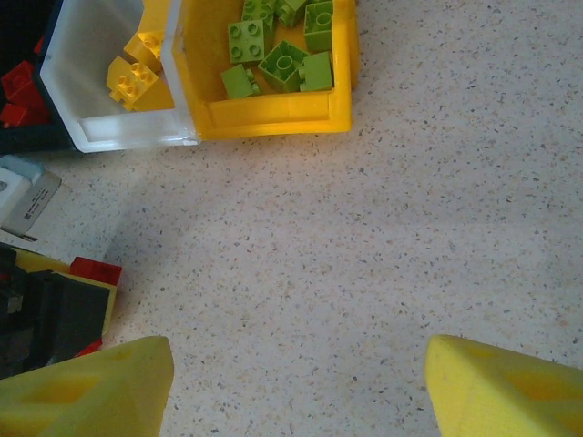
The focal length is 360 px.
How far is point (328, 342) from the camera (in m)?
0.238
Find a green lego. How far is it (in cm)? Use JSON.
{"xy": [280, 66], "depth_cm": 28.7}
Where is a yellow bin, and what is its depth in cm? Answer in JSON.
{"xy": [201, 41], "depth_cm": 26.5}
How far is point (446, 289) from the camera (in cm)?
22.7
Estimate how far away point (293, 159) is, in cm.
28.5
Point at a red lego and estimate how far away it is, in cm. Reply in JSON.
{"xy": [102, 272], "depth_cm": 28.4}
